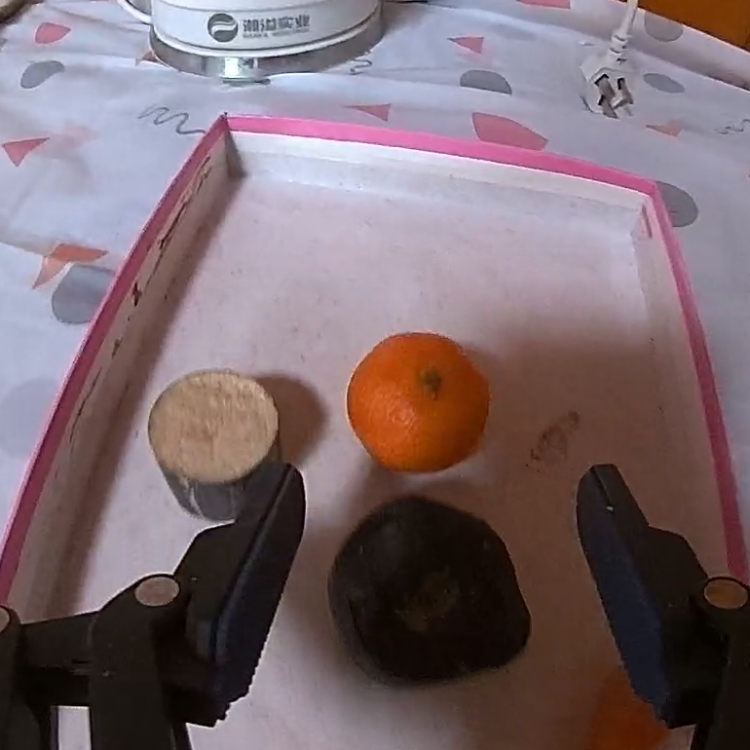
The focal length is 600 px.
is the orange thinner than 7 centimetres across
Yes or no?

yes

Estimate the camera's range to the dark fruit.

about 13 centimetres

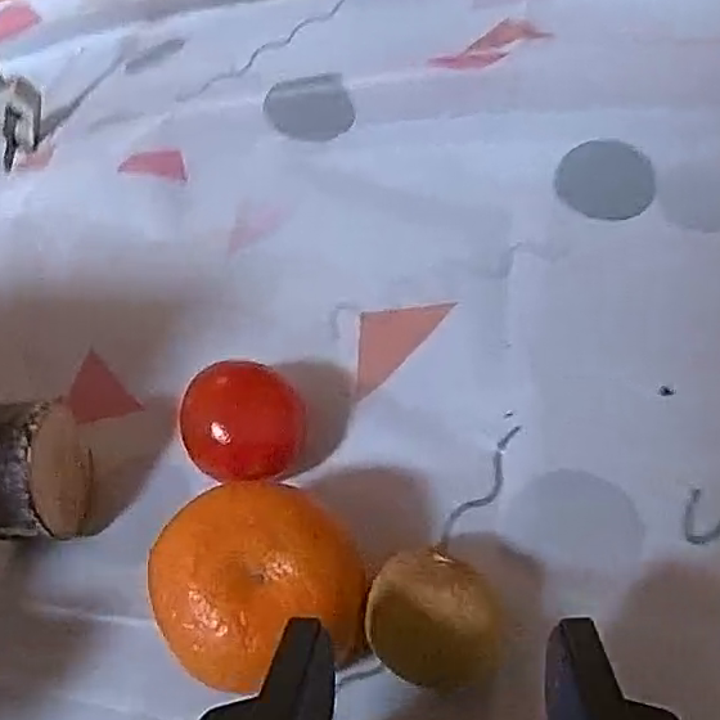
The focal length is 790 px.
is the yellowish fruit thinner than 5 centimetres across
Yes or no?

yes

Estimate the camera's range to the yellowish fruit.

about 14 centimetres

